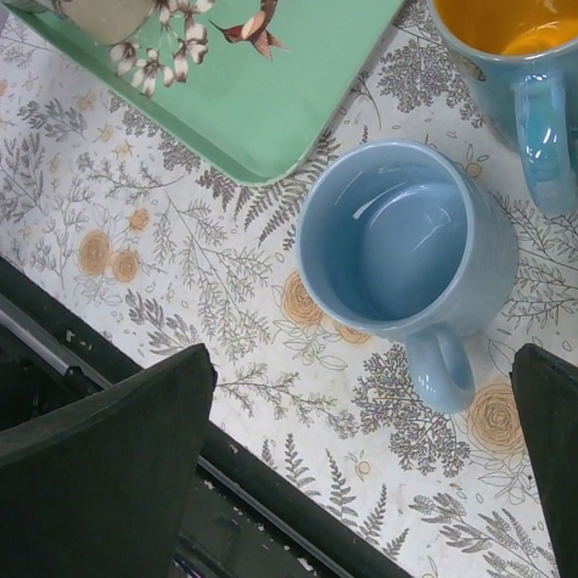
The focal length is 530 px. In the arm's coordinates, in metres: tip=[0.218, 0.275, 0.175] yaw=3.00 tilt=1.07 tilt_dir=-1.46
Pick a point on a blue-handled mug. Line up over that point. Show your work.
Blue-handled mug: pixel (557, 100)
Spot straight below the gripper: (490, 361)
Offset right in the image ~ 0.053 m
Offset up in the image ~ 0.098 m
Image right, in the arm's axes = (cos(yaw), sin(yaw)) = (cos(3.00), sin(3.00)) = (-0.990, 0.141)
Image up, in the arm's axes = (-sin(yaw), cos(yaw)) = (-0.141, -0.990)
Move = offset right * image right + offset up * image up = 0.053 * (-0.990, 0.141) + 0.098 * (-0.141, -0.990) = (-0.066, -0.090) m
Goal = tip + move = (0.218, 0.275) + (-0.066, -0.090) = (0.152, 0.185) m
Distance to move = sqrt((-0.066)**2 + (-0.090)**2) = 0.112 m
Lined up before moving (within 0.02 m)? 0.112 >= 0.02, so no
